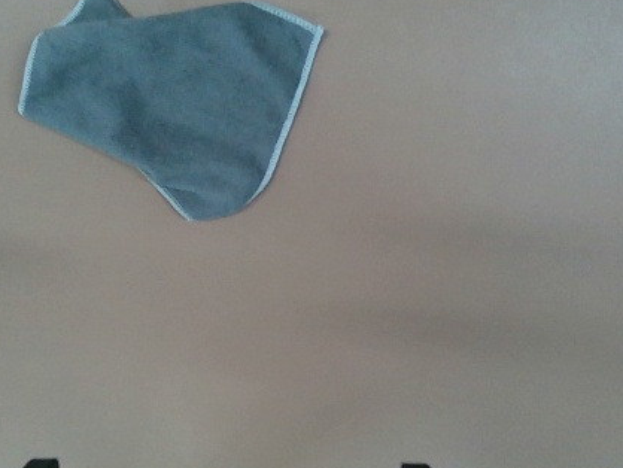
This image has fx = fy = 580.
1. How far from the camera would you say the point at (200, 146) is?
Around 55.2 centimetres.
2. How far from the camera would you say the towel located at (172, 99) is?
Around 53.8 centimetres.
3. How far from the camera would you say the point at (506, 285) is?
Around 62.0 centimetres.
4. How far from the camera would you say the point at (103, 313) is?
Around 59.5 centimetres.
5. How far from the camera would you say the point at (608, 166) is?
Around 59.1 centimetres.
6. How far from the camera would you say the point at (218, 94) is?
Around 54.1 centimetres.
